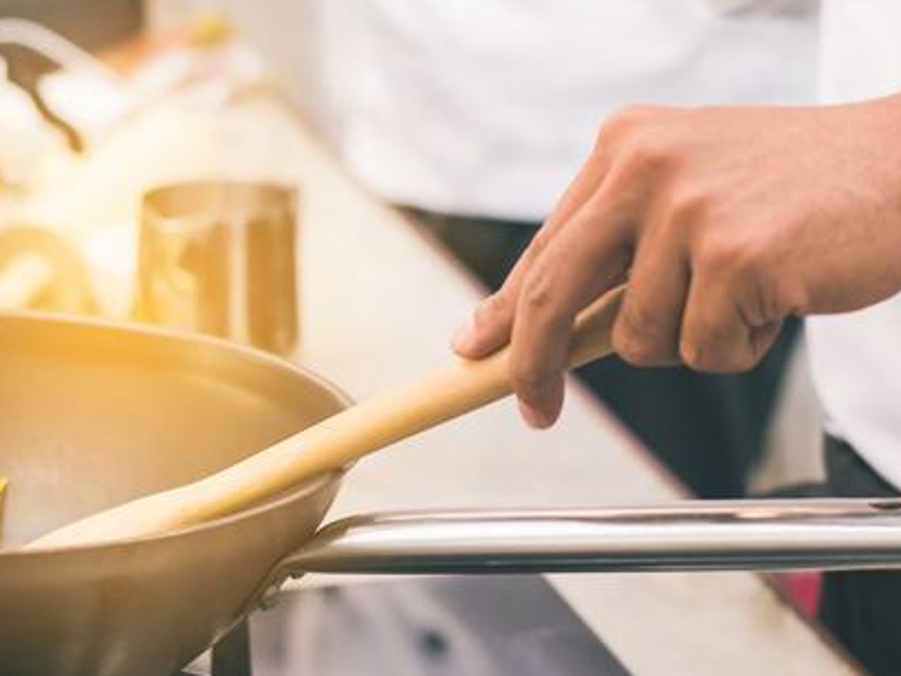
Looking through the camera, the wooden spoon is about thirty-nine inches away.
